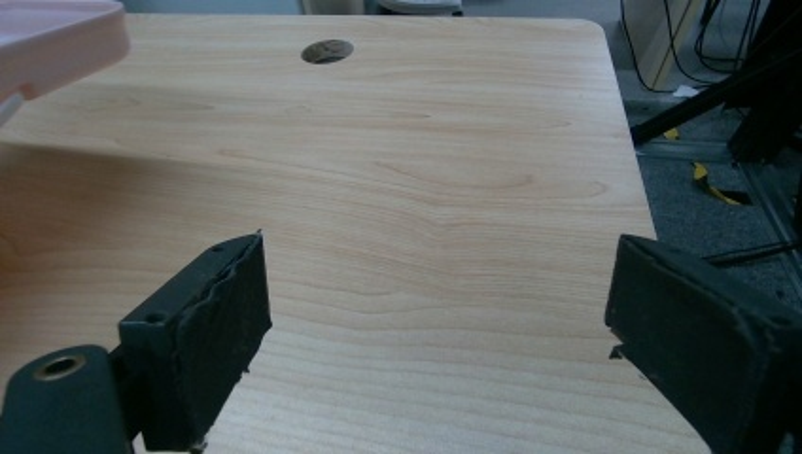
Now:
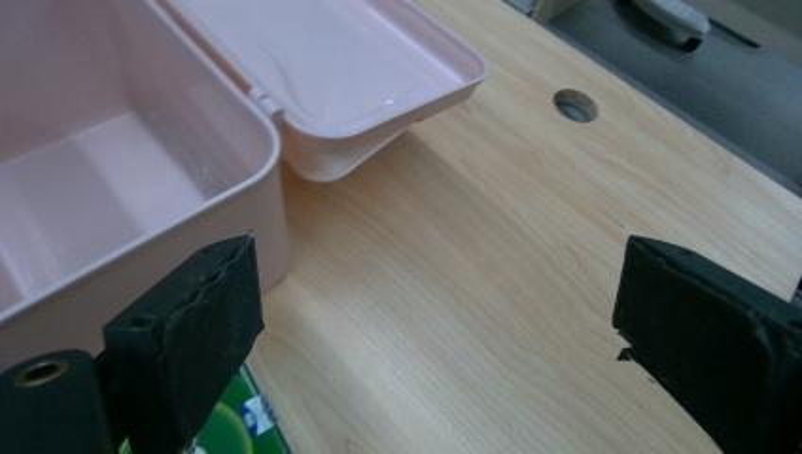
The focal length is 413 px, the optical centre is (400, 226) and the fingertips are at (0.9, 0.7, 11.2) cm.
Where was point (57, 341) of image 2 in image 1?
out of view
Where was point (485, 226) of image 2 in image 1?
[268, 196]
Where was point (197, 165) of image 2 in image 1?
out of view
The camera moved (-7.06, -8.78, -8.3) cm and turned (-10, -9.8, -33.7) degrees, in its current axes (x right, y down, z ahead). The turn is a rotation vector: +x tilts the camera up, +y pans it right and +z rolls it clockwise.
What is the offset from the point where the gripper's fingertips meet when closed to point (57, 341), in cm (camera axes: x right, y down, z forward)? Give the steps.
Same point in image 1: out of view, so can't triangulate
Estimated depth ~ 17.5 cm
Right of the camera ~ -14.7 cm
Down from the camera ~ 4.9 cm
Offset = (right, down, depth) - fingertips = (-14.7, 4.9, 17.5) - (0.9, 0.7, 11.2) = (-15.6, 4.2, 6.3) cm
If I closed now, would that point be between the fingertips? no
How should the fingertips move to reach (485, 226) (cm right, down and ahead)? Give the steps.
Same point in image 1: (268, 196)
Lens distortion: small
Without the rotation = (268, 196) rotated by (10, 9.8, 33.7) degrees = (394, 78)
Parallax in y = 78 - 226 = -148 px
Pixels from centre = 78 - 226 = -148 px
Depth = (focal length * move down - pixels from centre * move ahead) / parallax = (413 * (-8.78) - (-148) * (-8.3)) / (-148) = (-3626.14 - 1228.4) / (-148) = -4854.54 / (-148) = 32.8 cm
Right of the camera = (x - centre x) * depth / focal length = (485 - 400) * 32.8 / 413 = 6.8 cm
Down from the camera = (y - centre y) * depth / focal length = (226 - 226) * 32.8 / 413 = 0.0 cm
Offset = (right, down, depth) - fingertips = (6.8, 0.0, 32.8) - (0.9, 0.7, 11.2) = (5.9, -0.7, 21.6) cm
If I closed now, would that point be between the fingertips? no
